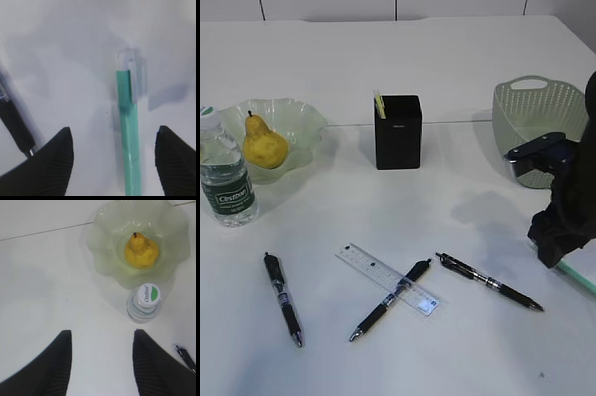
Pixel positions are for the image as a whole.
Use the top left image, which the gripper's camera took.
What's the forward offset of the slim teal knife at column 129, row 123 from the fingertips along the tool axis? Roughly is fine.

2 centimeters

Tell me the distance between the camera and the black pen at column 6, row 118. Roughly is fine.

14 centimeters

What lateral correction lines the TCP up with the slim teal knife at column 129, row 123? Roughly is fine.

right: 1 centimeter

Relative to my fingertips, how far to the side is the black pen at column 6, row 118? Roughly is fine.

left: 7 centimeters

